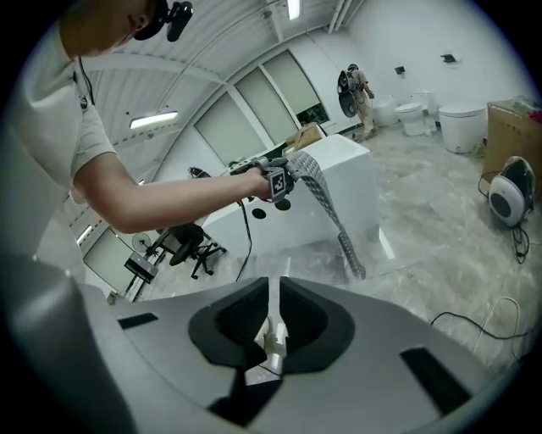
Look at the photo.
Prompt: Please report the distance between the lens and the spot at (214, 126). Use cm.
Response: 317.4

Prompt: Please report the distance between the lens and the spot at (226, 185). Use cm.
Response: 23.0

Prompt: Please report the distance between the lens and the spot at (363, 286). Use cm.
Response: 60.3

Prompt: Please report the distance between the lens and the spot at (260, 108). Use cm.
Response: 279.8

Prompt: Please report the distance between the lens and the spot at (287, 136). Use cm.
Response: 321.1

Prompt: Please report the distance between the lens and the spot at (290, 195). Use cm.
Response: 79.0

